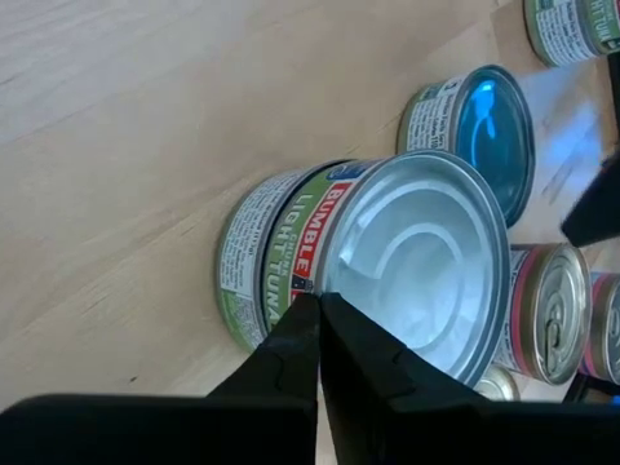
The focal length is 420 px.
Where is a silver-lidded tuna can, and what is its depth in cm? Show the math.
Location: (550, 310)
Edges: (537, 378), (557, 245)
Apparent size = sqrt((557 - 537)**2 + (378 - 245)**2) = 134 px
Real size ~ 7.8 cm
Depth = focal length * real size / apparent size = 420 * 7.8 / 134 = 24.4 cm
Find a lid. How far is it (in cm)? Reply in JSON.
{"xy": [415, 269], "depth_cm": 12.0}
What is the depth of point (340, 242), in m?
0.107
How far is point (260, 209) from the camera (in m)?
0.138
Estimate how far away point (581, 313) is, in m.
0.264
